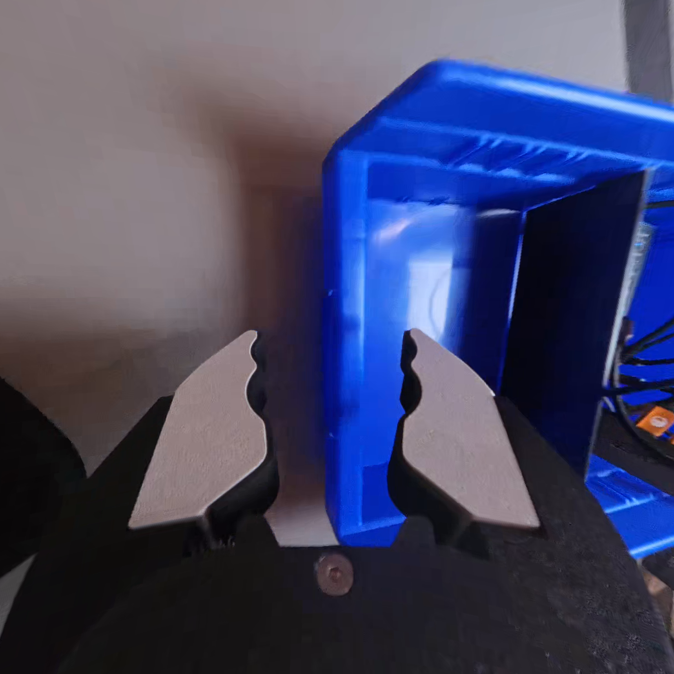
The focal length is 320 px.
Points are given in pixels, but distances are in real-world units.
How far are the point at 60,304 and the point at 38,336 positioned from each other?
0.020 m

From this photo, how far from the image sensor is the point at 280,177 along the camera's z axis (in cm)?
18.4

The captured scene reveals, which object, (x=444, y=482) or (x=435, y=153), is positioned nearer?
(x=444, y=482)

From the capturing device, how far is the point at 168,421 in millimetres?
81

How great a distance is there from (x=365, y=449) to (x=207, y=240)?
17.3 cm

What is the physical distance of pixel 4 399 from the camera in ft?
0.511

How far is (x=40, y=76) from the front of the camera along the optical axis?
149mm

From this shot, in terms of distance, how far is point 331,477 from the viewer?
0.576 ft

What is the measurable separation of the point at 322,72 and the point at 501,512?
0.220 metres

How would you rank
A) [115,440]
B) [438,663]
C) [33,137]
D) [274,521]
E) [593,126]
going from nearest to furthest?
[438,663] → [593,126] → [33,137] → [115,440] → [274,521]

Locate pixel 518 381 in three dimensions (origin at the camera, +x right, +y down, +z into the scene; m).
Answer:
(0.136, 0.034, 0.236)

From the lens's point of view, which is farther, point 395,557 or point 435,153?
point 435,153

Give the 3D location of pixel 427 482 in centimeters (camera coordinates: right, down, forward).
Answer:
(1.9, 3.1, 6.6)

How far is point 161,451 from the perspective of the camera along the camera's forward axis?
0.238 feet

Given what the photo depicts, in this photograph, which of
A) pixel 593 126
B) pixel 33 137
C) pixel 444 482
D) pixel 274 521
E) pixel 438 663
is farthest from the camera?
pixel 274 521

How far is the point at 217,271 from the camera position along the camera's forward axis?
18.3 cm

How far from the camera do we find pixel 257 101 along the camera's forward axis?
0.175 m

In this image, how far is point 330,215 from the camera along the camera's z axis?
0.152 metres

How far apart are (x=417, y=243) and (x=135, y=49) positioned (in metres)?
0.176

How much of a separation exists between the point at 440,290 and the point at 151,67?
20.1 cm

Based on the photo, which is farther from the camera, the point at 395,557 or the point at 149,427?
the point at 149,427

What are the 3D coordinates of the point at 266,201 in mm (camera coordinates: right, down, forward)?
(-40, -76, 184)

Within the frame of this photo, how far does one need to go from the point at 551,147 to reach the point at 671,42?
0.227 metres
